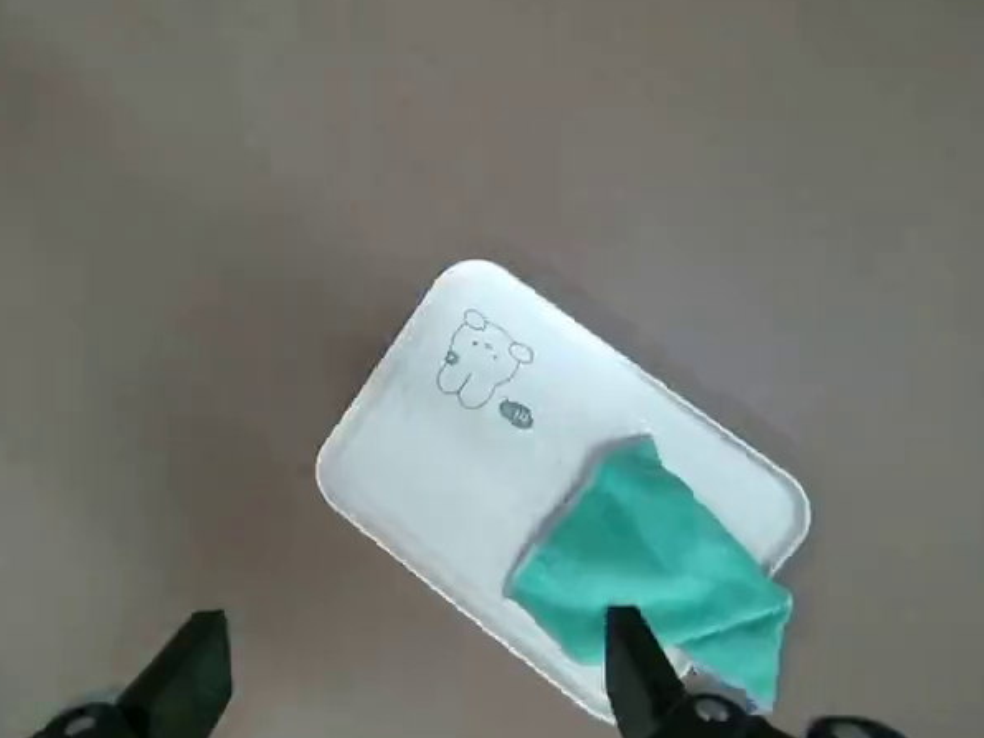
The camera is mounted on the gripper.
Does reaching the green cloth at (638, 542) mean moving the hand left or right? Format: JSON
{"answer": "right"}
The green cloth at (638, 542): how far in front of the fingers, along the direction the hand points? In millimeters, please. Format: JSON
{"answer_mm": 254}
